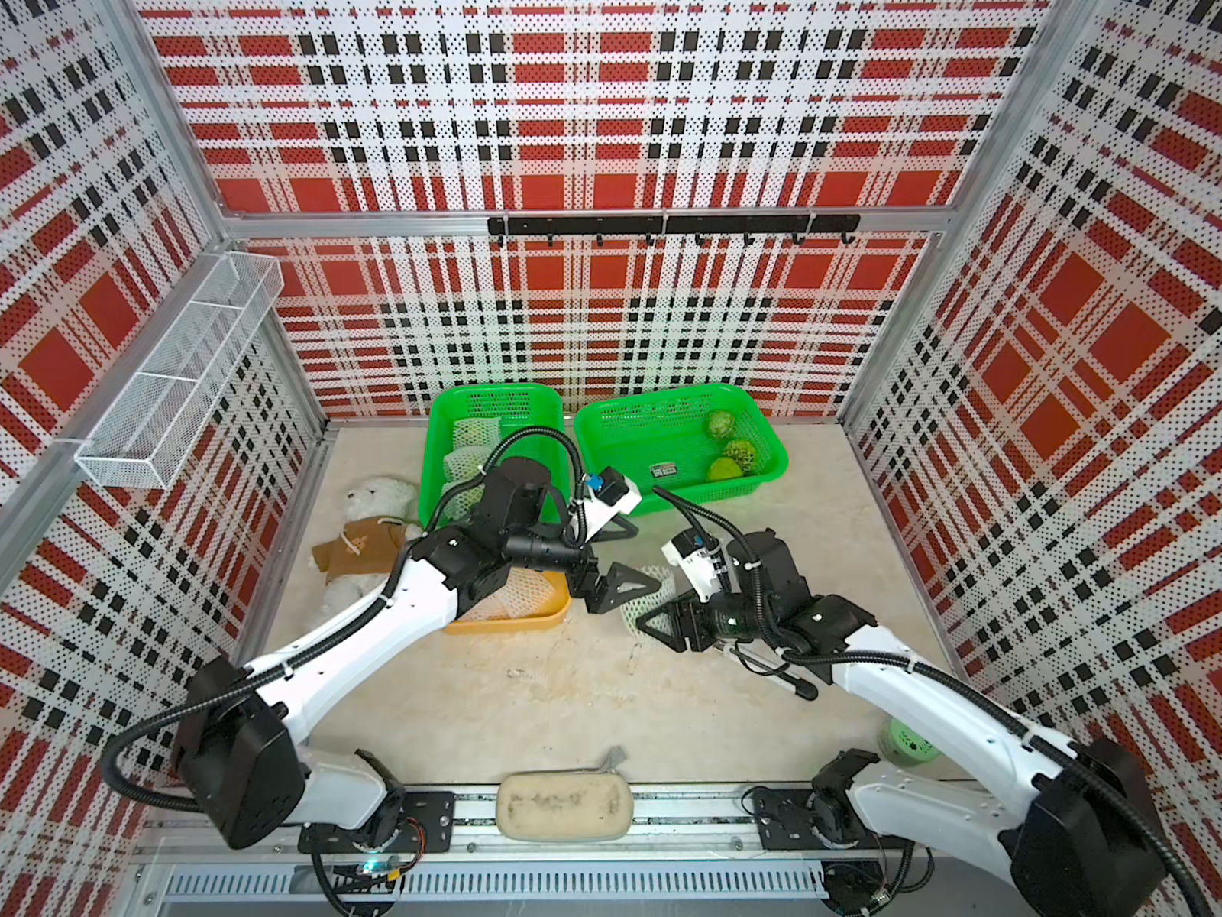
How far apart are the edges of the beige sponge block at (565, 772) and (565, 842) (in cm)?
8.3
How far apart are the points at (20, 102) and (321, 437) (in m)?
0.728
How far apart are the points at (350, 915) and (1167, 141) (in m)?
1.296
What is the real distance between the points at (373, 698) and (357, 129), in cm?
85.6
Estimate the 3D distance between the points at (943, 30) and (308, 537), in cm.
124.1
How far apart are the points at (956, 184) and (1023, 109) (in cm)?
12.0
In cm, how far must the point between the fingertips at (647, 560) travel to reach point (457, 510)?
24.2
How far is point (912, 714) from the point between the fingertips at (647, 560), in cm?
30.2
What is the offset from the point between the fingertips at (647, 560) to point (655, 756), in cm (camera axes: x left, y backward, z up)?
-3.0, -11.4, -30.0
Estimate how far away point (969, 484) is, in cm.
90.9
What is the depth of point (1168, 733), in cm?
61.9
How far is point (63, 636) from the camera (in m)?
0.635
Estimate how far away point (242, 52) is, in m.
0.747
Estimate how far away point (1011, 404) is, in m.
0.826
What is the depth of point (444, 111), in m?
0.799
